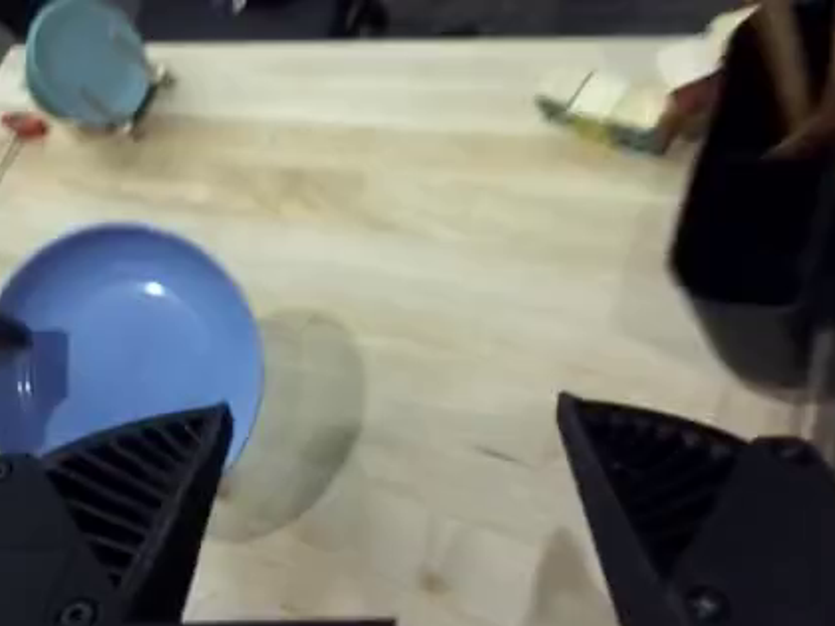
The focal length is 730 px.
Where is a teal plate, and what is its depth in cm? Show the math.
Pixel: (90, 58)
Opposite edges: (26, 62), (146, 62)
Size in pixels = 146 − 26 = 120 px
Physical size ≈ 11.2 cm
Distance from the camera = focal length × physical size ÷ size in pixels = 730 × 11.2 ÷ 120 = 68.1 cm
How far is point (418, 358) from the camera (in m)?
0.49
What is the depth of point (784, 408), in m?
0.38
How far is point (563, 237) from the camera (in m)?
0.48
